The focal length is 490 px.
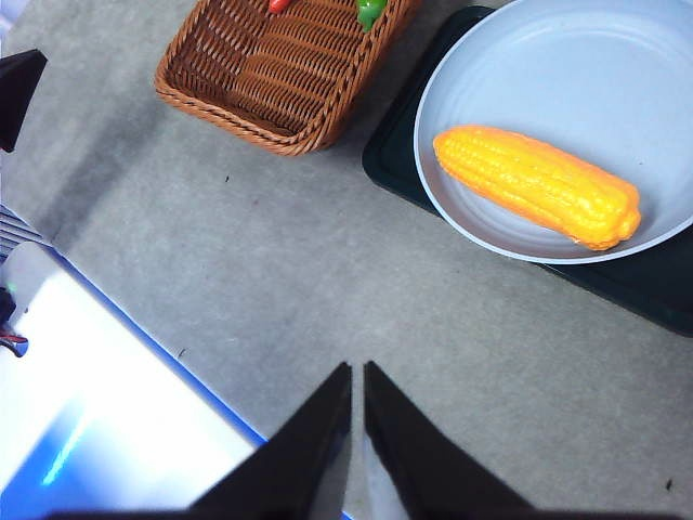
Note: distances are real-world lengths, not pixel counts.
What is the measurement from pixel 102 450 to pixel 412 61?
41.4cm

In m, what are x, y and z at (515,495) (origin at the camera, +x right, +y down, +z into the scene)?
(0.022, 0.033, 0.068)

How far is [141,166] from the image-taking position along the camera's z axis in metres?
0.50

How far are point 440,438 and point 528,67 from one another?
34.5cm

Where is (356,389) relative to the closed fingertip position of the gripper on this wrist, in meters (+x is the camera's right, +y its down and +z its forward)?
(0.000, 0.062, 0.217)

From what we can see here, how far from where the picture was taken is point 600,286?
0.30m

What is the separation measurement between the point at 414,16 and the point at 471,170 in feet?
0.59

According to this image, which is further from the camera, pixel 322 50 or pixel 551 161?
pixel 322 50

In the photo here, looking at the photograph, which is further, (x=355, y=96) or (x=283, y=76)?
(x=283, y=76)

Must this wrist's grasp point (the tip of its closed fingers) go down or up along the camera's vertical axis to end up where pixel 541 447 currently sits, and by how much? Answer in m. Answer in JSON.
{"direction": "down", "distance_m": 0.082}

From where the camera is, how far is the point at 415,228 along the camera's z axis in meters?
0.36

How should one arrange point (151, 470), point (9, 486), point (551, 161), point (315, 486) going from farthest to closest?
1. point (9, 486)
2. point (151, 470)
3. point (551, 161)
4. point (315, 486)

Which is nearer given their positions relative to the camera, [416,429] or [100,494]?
[416,429]

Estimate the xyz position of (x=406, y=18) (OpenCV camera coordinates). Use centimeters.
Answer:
(4.0, -18.9, 38.6)

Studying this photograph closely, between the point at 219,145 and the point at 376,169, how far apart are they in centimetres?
17.1

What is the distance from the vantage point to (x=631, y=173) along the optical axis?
31.2cm

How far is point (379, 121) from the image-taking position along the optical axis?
405 millimetres

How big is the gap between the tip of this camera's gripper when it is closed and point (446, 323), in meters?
0.22

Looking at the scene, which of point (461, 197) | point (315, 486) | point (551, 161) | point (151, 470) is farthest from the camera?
point (151, 470)

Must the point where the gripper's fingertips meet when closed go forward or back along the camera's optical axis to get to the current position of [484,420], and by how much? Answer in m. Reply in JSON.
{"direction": "forward", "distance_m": 0.182}

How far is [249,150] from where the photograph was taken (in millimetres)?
449

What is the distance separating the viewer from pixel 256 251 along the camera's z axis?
41.1 cm

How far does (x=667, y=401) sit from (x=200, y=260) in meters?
0.36

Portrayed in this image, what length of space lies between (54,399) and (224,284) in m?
0.19

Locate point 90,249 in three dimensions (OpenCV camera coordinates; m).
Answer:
(-0.263, -0.009, 0.487)

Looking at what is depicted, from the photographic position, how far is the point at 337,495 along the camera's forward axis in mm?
93

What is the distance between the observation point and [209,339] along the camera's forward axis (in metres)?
0.40
